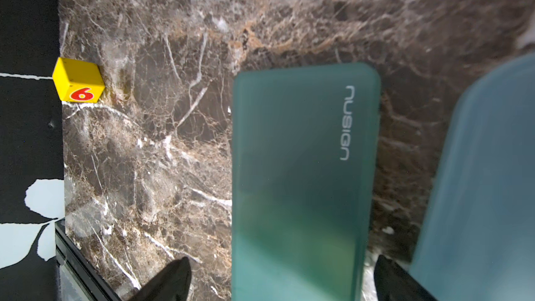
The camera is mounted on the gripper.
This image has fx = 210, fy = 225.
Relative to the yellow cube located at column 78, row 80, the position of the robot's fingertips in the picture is lower.
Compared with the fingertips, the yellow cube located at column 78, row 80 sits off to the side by 19.5 centimetres to the left.
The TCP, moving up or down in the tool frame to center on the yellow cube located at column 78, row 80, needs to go 5.2 centimetres up.
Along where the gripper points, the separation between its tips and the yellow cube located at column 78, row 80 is 14.3 centimetres.
